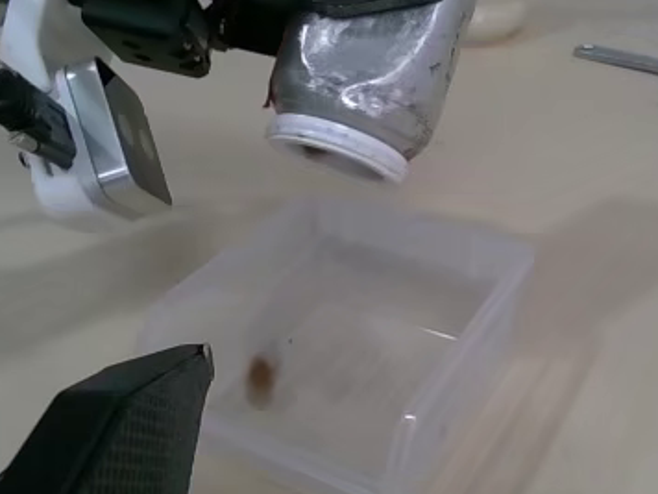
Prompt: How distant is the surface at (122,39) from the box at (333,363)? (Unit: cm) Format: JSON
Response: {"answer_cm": 12.8}

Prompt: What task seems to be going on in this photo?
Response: Emptying a jar into a plastic box

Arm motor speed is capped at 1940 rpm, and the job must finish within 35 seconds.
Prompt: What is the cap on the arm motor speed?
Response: The arm motor speed is capped at 1940 rpm.

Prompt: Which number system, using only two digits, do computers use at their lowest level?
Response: Binary

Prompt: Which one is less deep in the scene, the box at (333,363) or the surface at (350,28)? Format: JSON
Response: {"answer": "surface at (350,28)"}

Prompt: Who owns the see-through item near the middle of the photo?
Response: The photo can't tell us who owns it.

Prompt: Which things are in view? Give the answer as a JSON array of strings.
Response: ["clear plastic box", "upside-down jar with a white rim", "dark gripper parts", "white and silver device", "thin metal piece", "small brown blob", "pale tabletop"]

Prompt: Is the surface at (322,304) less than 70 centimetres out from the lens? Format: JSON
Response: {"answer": true}

